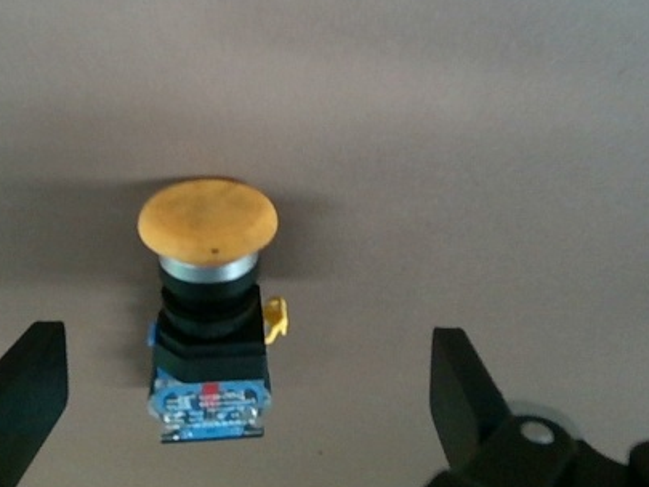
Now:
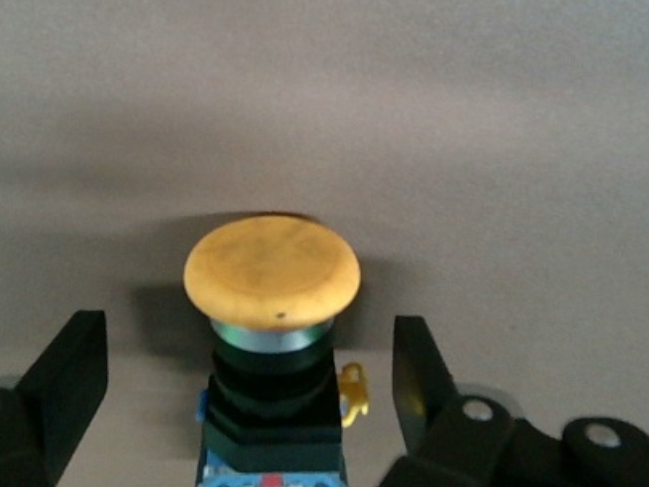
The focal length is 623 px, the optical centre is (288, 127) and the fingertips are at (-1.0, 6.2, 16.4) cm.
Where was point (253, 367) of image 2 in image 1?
[194, 295]
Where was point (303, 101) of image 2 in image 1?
[233, 87]
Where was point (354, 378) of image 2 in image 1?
[275, 308]
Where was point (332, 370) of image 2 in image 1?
[258, 299]
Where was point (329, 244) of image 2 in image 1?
[253, 199]
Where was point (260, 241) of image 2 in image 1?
[198, 198]
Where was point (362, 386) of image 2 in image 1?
[281, 313]
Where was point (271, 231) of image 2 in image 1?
[207, 191]
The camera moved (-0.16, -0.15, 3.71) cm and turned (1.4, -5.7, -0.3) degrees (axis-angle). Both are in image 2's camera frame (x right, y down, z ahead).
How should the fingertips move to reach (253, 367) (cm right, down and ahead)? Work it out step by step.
Match in image 1: (194, 295)
Lens distortion: small
With the camera's turn undone = (194, 295) rotated by (-1.4, 5.7, 0.3) degrees = (255, 309)
Shift in y = 309 - 367 = -58 px
Pixels from centre = 309 - 127 = 182 px
Depth = (focal length * move down - pixels from centre * move ahead) / shift = (623 * (-0.15) - 182 * 3.71) / (-58) = (-93.45 - 675.22) / (-58) = -768.67 / (-58) = 13.3 cm
Right of the camera = (x - centre x) * depth / focal length = (253 - 288) * 13.3 / 623 = -0.7 cm
Down from the camera = (y - centre y) * depth / focal length = (367 - 127) * 13.3 / 623 = 5.1 cm
Offset = (right, down, depth) - fingertips = (-0.7, 5.1, 13.3) - (-1.0, 6.2, 16.4) = (0.3, -1.1, -3.1) cm
Would closing now pinch that exact spot? maybe
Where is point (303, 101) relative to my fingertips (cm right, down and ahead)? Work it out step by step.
Match in image 1: (233, 87)
Lens distortion: small
With the camera's turn undone = (233, 87) rotated by (-1.4, 5.7, 0.3) degrees = (295, 102)
Shift in x = 295 - 303 = -8 px, too small to triangulate
Depth: about 14.6 cm
Right of the camera = (x - centre x) * depth / focal length = (303 - 288) * 14.6 / 623 = 0.4 cm
Down from the camera = (y - centre y) * depth / focal length = (101 - 127) * 14.6 / 623 = -0.6 cm
Offset = (right, down, depth) - fingertips = (0.4, -0.6, 14.6) - (-1.0, 6.2, 16.4) = (1.4, -6.8, -1.8) cm
Would closing now pinch that exact spot? no
